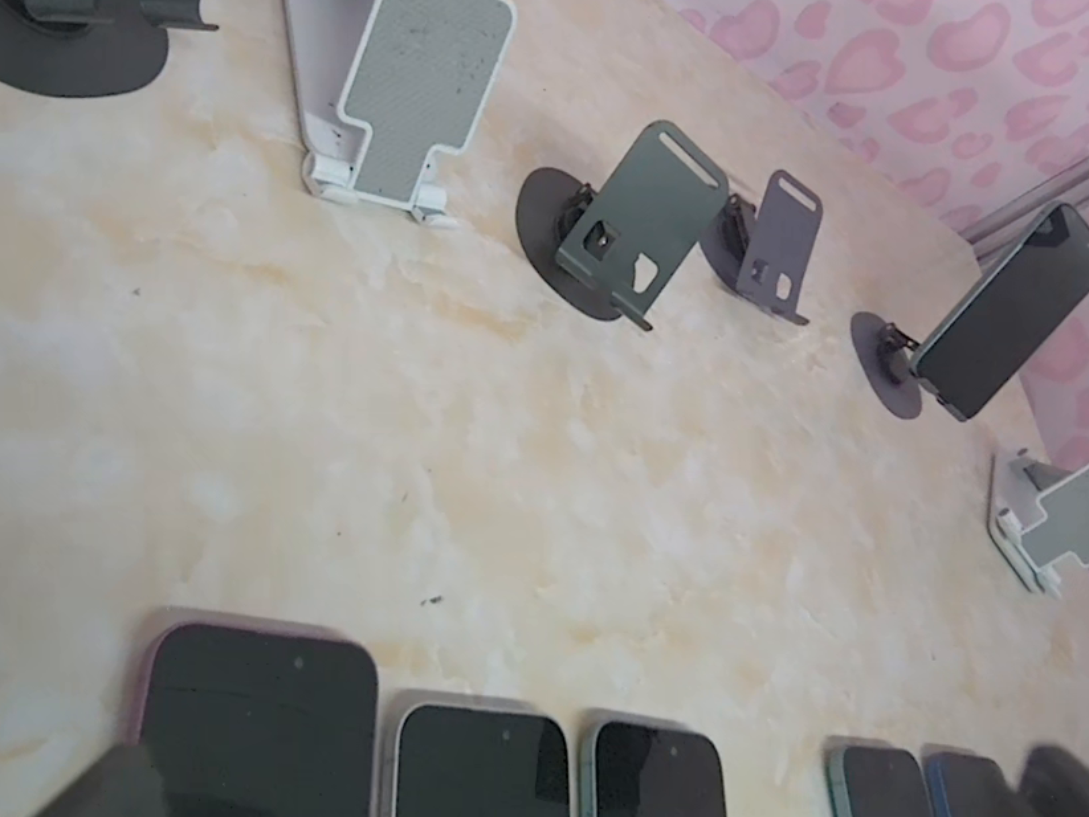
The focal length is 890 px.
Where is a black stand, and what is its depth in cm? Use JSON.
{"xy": [880, 342], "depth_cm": 68.0}
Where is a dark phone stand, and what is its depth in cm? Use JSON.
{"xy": [58, 16], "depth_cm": 27.9}
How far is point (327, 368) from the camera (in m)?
0.336
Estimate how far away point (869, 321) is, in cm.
69.5
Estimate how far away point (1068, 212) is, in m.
0.592
